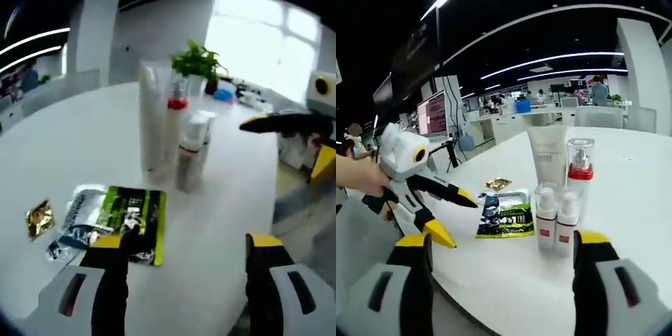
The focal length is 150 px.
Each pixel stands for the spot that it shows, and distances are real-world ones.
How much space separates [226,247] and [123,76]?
10.944ft

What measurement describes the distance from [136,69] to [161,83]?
9.680 feet

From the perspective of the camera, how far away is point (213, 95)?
35.31 inches

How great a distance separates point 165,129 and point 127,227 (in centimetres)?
14.8

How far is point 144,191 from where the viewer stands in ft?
0.766

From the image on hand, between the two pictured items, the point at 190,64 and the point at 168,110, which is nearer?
the point at 168,110

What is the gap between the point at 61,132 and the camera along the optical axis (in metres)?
0.384

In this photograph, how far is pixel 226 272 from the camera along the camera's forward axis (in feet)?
0.465

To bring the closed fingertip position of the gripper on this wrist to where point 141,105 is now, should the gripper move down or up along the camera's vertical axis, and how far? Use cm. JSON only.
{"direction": "up", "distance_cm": 12.6}

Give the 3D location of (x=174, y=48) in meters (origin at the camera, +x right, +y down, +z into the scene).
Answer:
(0.042, -1.993, 1.891)

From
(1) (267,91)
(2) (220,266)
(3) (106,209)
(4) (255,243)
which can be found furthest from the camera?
(1) (267,91)

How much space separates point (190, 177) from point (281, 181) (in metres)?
1.653

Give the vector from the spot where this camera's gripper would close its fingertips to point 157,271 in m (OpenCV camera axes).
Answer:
(-0.024, 0.067, 0.021)

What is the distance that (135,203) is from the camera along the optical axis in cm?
21.5

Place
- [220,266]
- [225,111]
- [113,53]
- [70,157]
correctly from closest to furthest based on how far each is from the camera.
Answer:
[220,266], [70,157], [225,111], [113,53]

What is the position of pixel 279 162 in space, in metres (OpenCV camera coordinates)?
(1.505, -0.083, 1.604)

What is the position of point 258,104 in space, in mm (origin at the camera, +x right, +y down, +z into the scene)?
(661, -481, 883)

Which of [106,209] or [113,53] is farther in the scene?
[113,53]

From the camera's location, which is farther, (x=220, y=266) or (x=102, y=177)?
(x=102, y=177)

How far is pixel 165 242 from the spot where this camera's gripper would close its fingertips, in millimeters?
68

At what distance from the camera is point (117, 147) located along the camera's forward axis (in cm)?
32.9

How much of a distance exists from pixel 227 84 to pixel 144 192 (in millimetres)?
858

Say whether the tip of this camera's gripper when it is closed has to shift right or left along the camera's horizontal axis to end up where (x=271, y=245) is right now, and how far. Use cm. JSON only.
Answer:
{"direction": "right", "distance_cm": 6.0}

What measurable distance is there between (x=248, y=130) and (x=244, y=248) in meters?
0.168

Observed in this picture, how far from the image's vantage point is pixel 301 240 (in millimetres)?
667

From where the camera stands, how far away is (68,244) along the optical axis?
15.0 cm

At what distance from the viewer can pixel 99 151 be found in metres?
0.312
